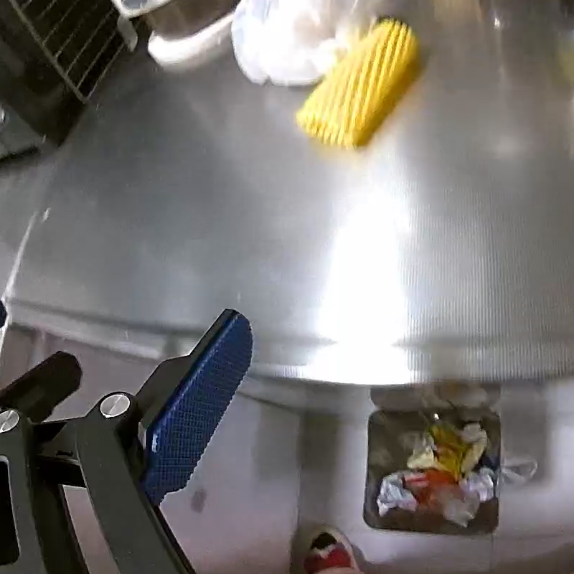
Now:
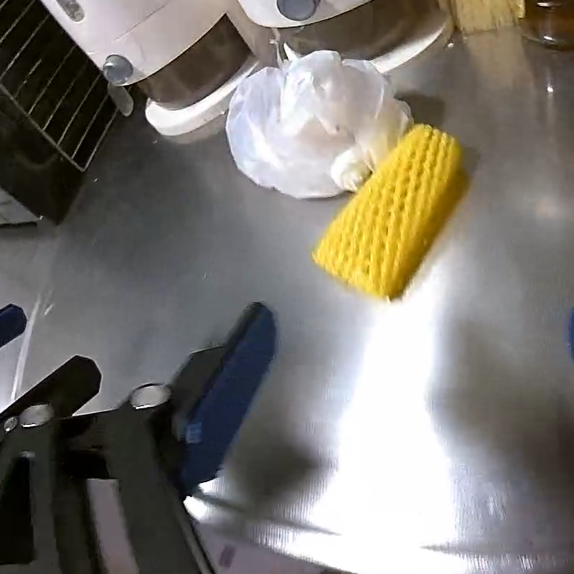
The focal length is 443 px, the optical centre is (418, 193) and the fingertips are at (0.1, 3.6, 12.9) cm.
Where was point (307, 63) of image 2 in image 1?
out of view
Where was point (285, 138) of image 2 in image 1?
[281, 29]
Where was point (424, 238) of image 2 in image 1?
[387, 102]
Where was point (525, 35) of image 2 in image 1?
out of view
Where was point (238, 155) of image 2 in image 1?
[239, 50]
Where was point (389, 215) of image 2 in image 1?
[358, 81]
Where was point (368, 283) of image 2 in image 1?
[340, 130]
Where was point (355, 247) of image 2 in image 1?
[330, 106]
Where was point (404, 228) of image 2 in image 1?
[370, 90]
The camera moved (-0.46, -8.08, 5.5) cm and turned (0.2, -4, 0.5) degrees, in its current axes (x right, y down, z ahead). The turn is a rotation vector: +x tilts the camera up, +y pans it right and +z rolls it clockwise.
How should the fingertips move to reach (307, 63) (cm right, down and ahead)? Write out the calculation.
In image 1: out of view, so can't triangulate
Depth by eye ≈ 21.0 cm
Right of the camera ≈ -5.5 cm
Down from the camera ≈ -6.5 cm
Offset = (right, down, depth) − fingertips = (-5.5, -6.5, 21.0) − (0.1, 3.6, 12.9) = (-5.6, -10.1, 8.1) cm
Would closing now pinch that exact spot? no
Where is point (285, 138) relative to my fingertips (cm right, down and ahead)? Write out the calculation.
In image 1: (281, 29)
Lens distortion: too large to triangulate
Depth by eye ≈ 22.9 cm
Right of the camera ≈ -7.1 cm
Down from the camera ≈ -3.0 cm
Offset = (right, down, depth) − fingertips = (-7.1, -3.0, 22.9) − (0.1, 3.6, 12.9) = (-7.2, -6.6, 10.0) cm
Would closing now pinch that exact spot? no
